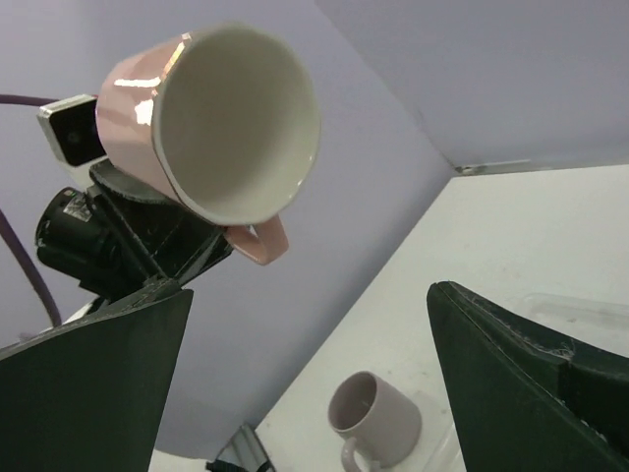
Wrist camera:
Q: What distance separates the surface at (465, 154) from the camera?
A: 37.8 inches or so.
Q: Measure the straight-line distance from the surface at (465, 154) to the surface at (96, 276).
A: ~32.5 inches
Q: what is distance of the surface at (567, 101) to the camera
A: That's 26.4 inches.
